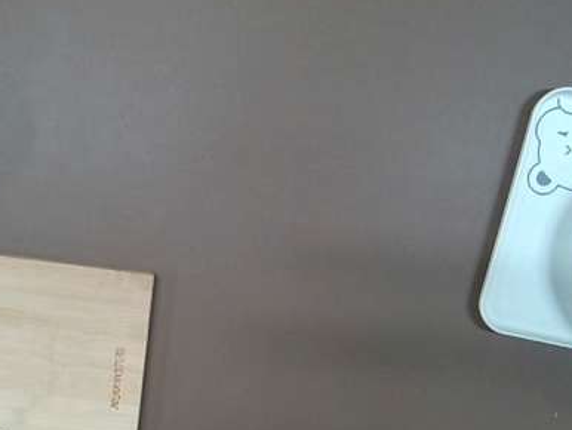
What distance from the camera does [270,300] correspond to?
623mm

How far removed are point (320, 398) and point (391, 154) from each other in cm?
27.6

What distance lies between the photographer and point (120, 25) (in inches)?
23.02

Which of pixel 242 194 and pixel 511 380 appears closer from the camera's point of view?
pixel 242 194

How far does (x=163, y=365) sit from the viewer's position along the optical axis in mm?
613

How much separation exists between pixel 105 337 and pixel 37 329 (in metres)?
0.074

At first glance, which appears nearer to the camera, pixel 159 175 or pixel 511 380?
pixel 159 175

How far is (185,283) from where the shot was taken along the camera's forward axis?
2.002 feet

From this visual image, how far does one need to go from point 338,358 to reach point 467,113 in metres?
0.294

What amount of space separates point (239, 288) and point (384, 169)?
19.9 cm

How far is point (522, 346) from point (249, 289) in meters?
0.309

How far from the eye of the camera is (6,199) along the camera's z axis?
582 millimetres

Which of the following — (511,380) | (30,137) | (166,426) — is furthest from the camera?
(511,380)

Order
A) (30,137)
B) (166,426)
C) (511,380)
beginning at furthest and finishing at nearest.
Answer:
(511,380)
(166,426)
(30,137)

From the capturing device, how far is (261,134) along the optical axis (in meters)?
0.610

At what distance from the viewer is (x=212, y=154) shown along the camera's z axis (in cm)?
60.5

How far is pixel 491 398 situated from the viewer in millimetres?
658

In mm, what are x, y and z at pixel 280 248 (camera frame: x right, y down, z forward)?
(-7, 36, 620)

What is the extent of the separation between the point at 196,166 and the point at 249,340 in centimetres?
19.7

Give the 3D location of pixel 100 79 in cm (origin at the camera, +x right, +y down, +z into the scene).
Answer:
(-19.3, -14.1, 58.6)

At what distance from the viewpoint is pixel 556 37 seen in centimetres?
63.9

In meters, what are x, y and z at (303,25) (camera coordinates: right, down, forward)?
(0.016, -0.193, 0.607)
